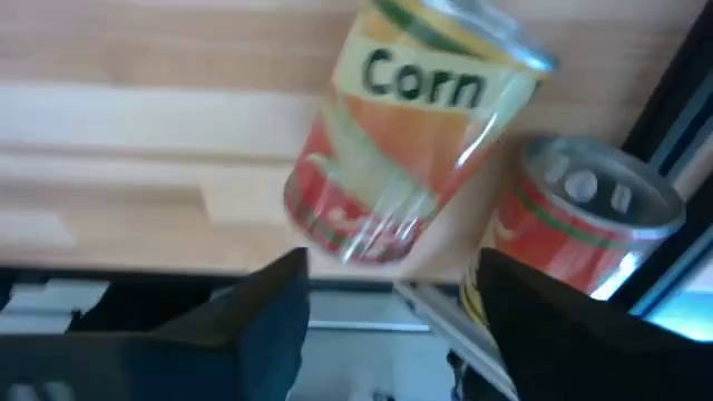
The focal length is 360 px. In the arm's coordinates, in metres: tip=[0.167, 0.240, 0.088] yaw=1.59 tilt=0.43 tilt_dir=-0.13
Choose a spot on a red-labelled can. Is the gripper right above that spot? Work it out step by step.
Red-labelled can: at (579, 212)
Spot straight below the gripper: (396, 182)
Gap right in the image ≈ 0.078 m
Gap up in the image ≈ -0.018 m
Image right, in the arm's axes = (cos(yaw), sin(yaw)) = (cos(1.59), sin(1.59)) = (-0.019, 1.000)
Image up, in the arm's axes = (-sin(yaw), cos(yaw)) = (-1.000, -0.019)
Move = gap right · image right + gap up · image up = 0.078 · (-0.019, 1.000) + (-0.018) · (-1.000, -0.019) = (0.017, 0.078) m
New position = tip + move = (0.167, 0.240) + (0.017, 0.078) = (0.184, 0.318) m
Distance to move = √(0.017² + 0.078²) = 0.080 m
Lined up (within 0.02 m)? 0.080 ≥ 0.02, so no
